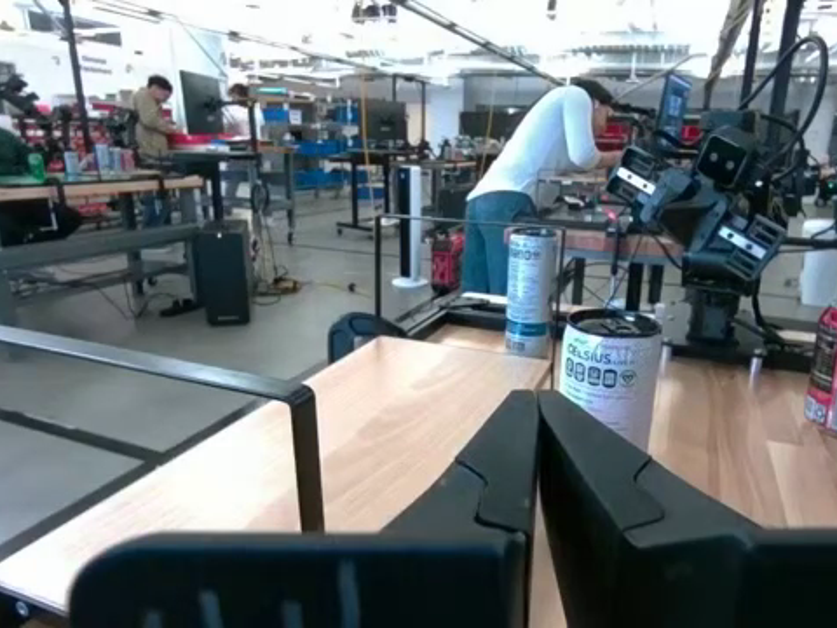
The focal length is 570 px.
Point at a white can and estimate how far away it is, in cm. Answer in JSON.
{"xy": [612, 339], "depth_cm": 31.3}
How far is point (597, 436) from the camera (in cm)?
8.3
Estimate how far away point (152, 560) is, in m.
0.04
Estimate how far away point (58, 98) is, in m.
3.81
